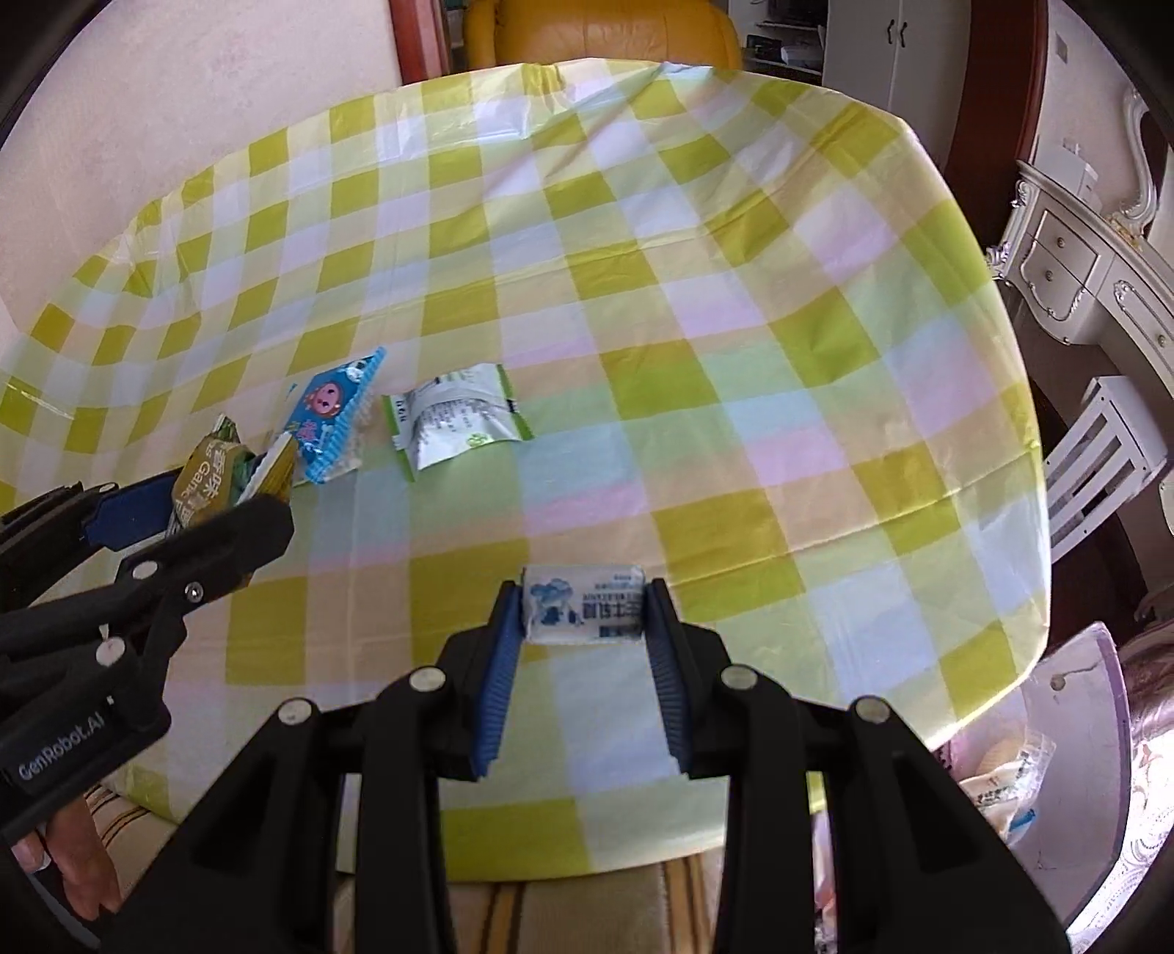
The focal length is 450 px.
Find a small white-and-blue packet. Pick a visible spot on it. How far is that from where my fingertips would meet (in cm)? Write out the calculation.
Where the fingertips would meet: pixel (588, 608), depth ≈ 12.9 cm
Small white-and-blue packet: pixel (584, 605), depth ≈ 11.3 cm
Ahead = object depth − fingertip depth = 11.3 − 12.9 = -1.6 cm
Right of the fingertips ≈ -0.1 cm
Down from the fingertips ≈ -0.5 cm
Distance = √(ahead² + right² + down²) = √((-1.6)² + (-0.1)² + (-0.5)²) = 1.7 cm
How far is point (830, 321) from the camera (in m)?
0.241
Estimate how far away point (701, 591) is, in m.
0.181
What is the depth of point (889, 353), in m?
0.217
